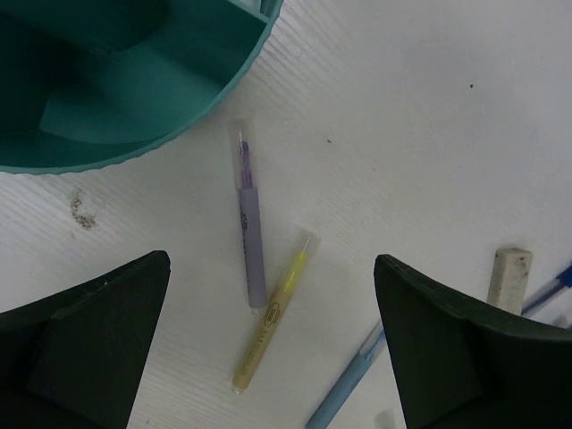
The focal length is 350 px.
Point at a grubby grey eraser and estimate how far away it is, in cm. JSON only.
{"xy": [509, 279], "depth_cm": 24.1}
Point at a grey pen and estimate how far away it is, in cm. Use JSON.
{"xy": [241, 130], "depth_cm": 19.2}
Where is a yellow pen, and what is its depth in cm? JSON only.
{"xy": [308, 241], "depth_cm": 21.8}
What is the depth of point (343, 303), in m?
0.235
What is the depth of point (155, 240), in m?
0.201
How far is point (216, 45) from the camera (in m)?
0.154
